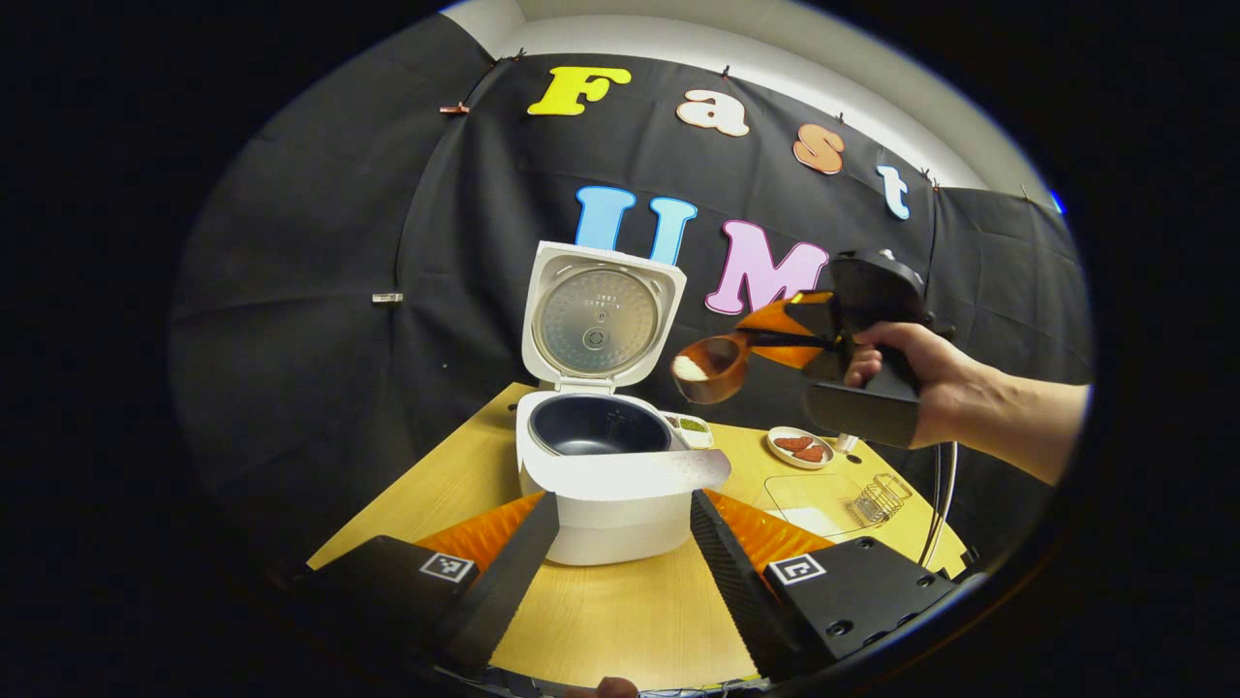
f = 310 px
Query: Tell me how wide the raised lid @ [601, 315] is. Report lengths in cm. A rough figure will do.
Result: 23 cm wide.
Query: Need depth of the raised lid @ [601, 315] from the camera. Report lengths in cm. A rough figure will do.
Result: Depth: 47 cm.
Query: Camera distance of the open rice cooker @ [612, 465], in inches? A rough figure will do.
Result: Around 11 in.
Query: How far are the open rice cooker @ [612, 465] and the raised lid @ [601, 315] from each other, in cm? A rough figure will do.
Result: Roughly 27 cm in a straight line.
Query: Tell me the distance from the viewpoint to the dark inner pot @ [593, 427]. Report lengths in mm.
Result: Its depth is about 534 mm.
